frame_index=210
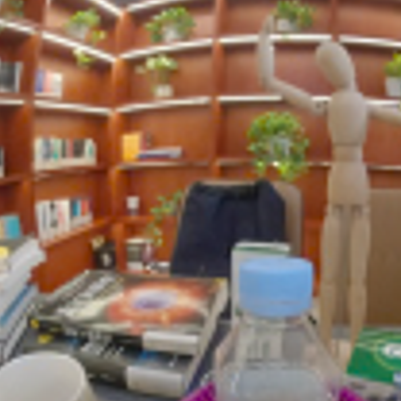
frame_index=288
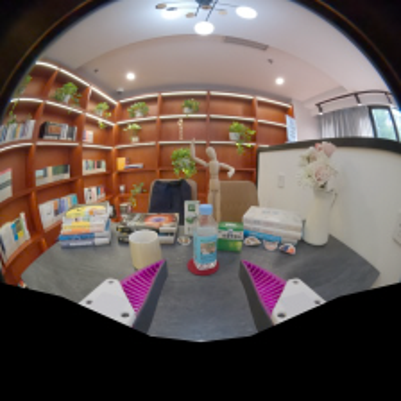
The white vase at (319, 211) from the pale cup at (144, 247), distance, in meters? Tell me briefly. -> It comes to 0.57 m.
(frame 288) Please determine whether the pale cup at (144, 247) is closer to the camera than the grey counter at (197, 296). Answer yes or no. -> no
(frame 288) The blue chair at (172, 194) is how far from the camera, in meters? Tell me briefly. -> 1.17 m or so.
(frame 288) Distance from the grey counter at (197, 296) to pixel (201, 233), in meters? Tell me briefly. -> They're about 0.15 m apart.
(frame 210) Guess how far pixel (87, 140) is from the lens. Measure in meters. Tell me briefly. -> Roughly 2.37 m.
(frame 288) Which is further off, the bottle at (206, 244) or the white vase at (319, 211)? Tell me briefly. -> the white vase
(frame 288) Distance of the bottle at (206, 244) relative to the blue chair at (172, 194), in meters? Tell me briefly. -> 0.85 m
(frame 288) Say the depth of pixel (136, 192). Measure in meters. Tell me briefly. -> Looks like 2.46 m.
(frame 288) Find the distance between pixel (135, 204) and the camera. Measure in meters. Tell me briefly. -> About 2.51 m from the camera.
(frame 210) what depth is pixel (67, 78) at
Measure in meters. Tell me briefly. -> It's roughly 2.19 m from the lens.
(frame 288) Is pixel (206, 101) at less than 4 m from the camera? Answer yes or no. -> yes
